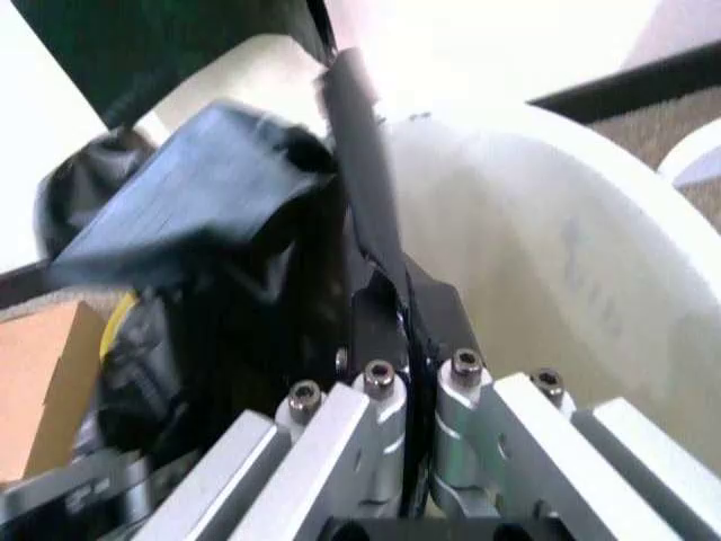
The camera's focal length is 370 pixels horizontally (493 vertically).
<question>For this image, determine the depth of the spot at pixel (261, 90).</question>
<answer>It's about 45.5 centimetres away.</answer>
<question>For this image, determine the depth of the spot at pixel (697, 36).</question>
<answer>It's about 44.4 centimetres away.</answer>
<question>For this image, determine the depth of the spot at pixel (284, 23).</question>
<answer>It's about 35.6 centimetres away.</answer>
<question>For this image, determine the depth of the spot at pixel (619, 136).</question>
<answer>It's about 49.2 centimetres away.</answer>
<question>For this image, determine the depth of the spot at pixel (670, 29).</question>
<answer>It's about 43.6 centimetres away.</answer>
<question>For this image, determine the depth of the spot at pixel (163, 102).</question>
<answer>It's about 44.0 centimetres away.</answer>
